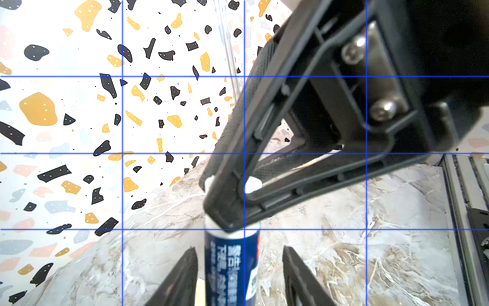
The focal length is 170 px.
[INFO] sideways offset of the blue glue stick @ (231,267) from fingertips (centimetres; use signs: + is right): -0.3
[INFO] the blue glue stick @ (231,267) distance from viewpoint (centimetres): 6.8
